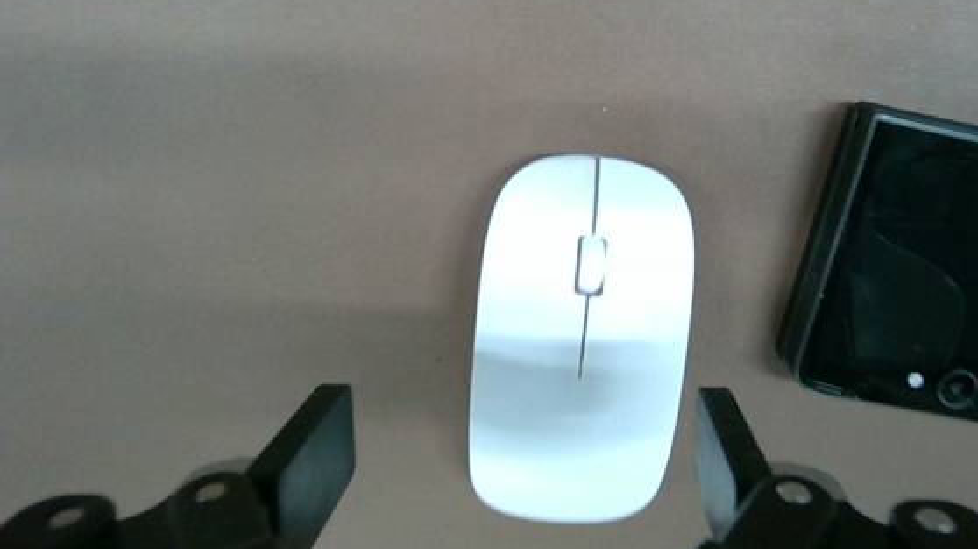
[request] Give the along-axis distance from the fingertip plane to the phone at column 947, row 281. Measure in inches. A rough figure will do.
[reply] 1 inch
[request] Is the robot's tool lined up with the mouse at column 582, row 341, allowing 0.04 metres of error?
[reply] yes
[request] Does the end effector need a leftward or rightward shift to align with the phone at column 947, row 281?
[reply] right
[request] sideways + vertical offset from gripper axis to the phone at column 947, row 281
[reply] 0.114 metres to the right, then 0.033 metres up
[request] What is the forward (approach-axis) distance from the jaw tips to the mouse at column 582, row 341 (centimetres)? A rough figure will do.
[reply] 1 centimetre
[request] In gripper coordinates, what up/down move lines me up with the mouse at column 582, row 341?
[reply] 0.020 metres up
